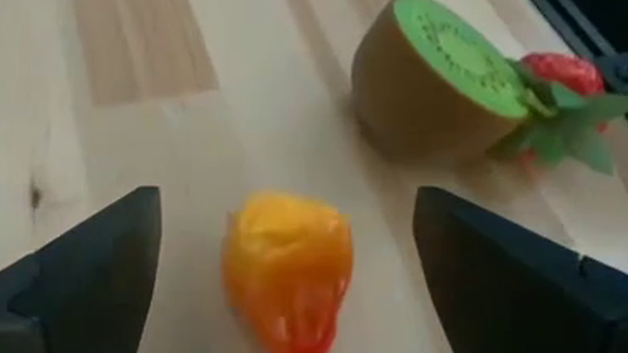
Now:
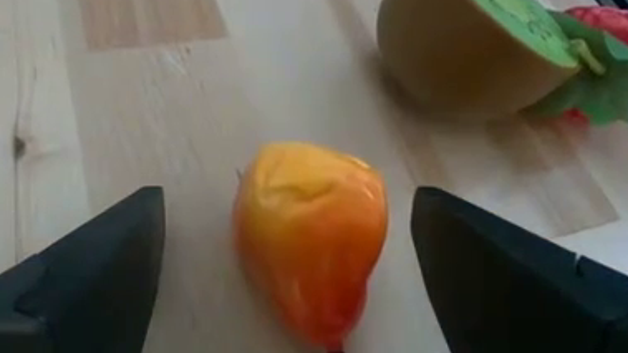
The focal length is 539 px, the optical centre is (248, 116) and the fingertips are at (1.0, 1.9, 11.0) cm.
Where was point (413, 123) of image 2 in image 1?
[385, 164]
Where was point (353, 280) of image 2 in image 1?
[325, 312]
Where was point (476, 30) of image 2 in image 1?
[430, 87]
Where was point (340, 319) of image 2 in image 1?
[314, 345]
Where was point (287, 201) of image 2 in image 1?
[266, 246]
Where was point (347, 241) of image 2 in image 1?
[318, 278]
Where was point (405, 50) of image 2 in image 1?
[373, 102]
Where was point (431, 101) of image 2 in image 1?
[400, 146]
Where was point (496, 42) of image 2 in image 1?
[448, 97]
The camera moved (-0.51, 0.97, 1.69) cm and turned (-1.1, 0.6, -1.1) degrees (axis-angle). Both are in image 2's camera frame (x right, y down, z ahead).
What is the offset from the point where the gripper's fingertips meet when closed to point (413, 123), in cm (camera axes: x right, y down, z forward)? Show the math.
Same point in image 1: (385, 164)
Lens distortion: small
Corrected for the turn = (385, 164) rotated by (1.1, -0.6, 1.1) degrees = (378, 156)
Shift in x = 378 - 413 = -35 px
Pixels from centre = 378 - 248 = 130 px
Depth = (focal length * move right - pixels from centre * move ahead) / shift = (539 * (-0.51) - 130 * 1.69) / (-35) = (-274.89 - 219.7) / (-35) = -494.59 / (-35) = 14.1 cm
Right of the camera = (x - centre x) * depth / focal length = (413 - 248) * 14.1 / 539 = 4.3 cm
Down from the camera = (y - centre y) * depth / focal length = (123 - 116) * 14.1 / 539 = 0.2 cm
Offset = (right, down, depth) - fingertips = (4.3, 0.2, 14.1) - (1.0, 1.9, 11.0) = (3.3, -1.7, 3.1) cm
Between the fingers? no
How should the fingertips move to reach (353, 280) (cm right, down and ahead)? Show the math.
Same point in image 1: (325, 312)
Lens distortion: small
Corrected for the turn = (325, 312) rotated by (1.1, -0.6, 1.1) degrees = (315, 301)
Shift in x = 315 - 353 = -38 px
Pixels from centre = 315 - 248 = 67 px
Depth = (focal length * move right - pixels from centre * move ahead) / shift = (539 * (-0.51) - 67 * 1.69) / (-38) = (-274.89 - 113.23) / (-38) = -388.12 / (-38) = 10.2 cm
Right of the camera = (x - centre x) * depth / focal length = (353 - 248) * 10.2 / 539 = 2.0 cm
Down from the camera = (y - centre y) * depth / focal length = (280 - 116) * 10.2 / 539 = 3.1 cm
Offset = (right, down, depth) - fingertips = (2.0, 3.1, 10.2) - (1.0, 1.9, 11.0) = (1.0, 1.2, -0.8) cm
Between the fingers? yes
